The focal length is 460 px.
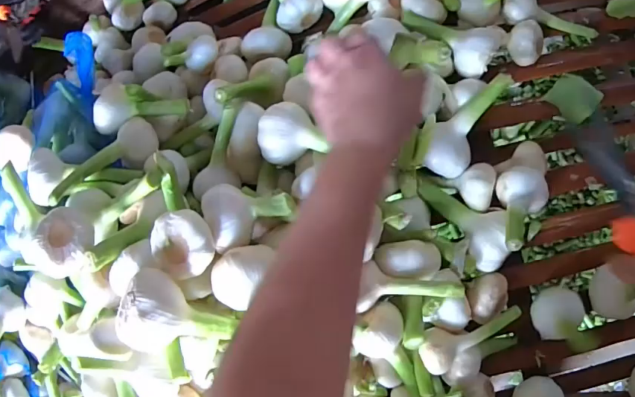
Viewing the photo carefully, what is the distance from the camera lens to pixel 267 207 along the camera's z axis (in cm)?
39.0

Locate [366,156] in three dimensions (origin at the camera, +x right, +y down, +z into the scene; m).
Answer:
(0.028, -0.025, 0.269)

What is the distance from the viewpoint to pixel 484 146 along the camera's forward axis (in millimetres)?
489

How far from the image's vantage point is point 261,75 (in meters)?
0.512

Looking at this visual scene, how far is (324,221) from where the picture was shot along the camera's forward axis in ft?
0.856

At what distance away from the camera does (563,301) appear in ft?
1.359

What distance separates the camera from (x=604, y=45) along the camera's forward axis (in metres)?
0.444

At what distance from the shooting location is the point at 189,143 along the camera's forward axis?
20.20 inches

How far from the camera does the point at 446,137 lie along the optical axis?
435 millimetres

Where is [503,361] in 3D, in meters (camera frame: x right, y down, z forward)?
(0.196, 0.171, 0.439)

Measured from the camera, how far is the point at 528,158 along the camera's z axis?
424 millimetres
